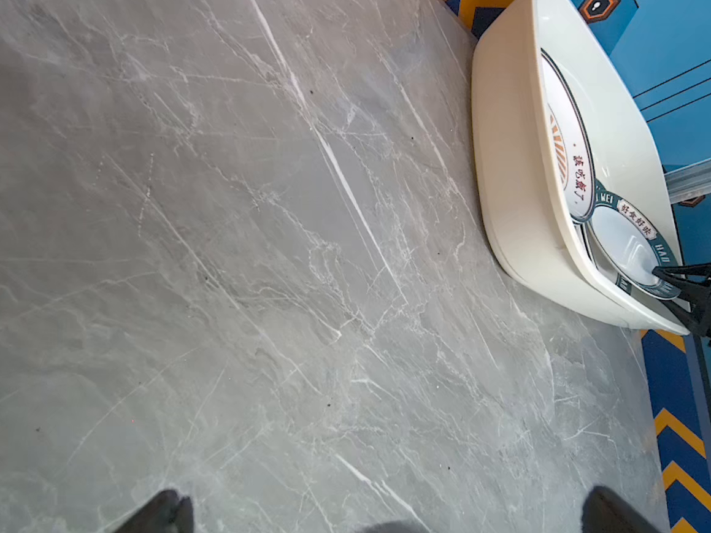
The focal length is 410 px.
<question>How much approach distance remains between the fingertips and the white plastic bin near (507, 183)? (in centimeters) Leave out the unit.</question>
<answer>30.5</answer>
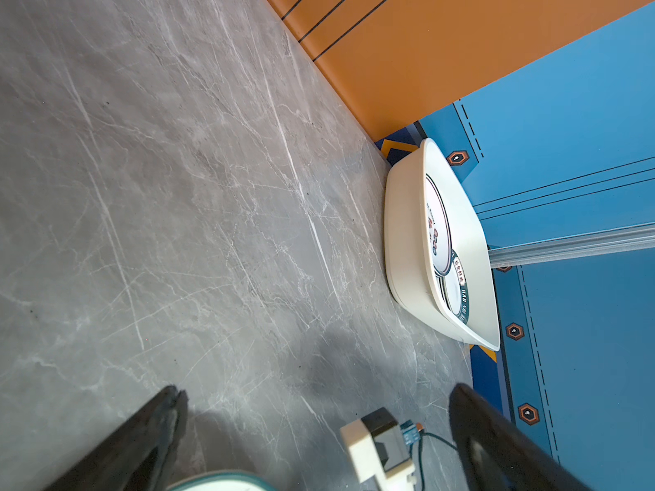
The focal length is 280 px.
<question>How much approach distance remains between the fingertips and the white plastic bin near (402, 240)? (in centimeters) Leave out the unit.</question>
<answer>34.3</answer>
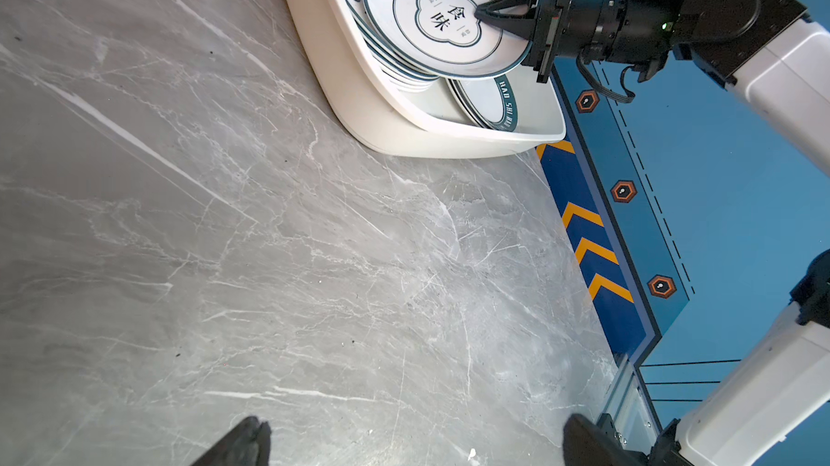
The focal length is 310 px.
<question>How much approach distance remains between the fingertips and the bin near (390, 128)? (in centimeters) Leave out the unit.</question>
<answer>24.8</answer>
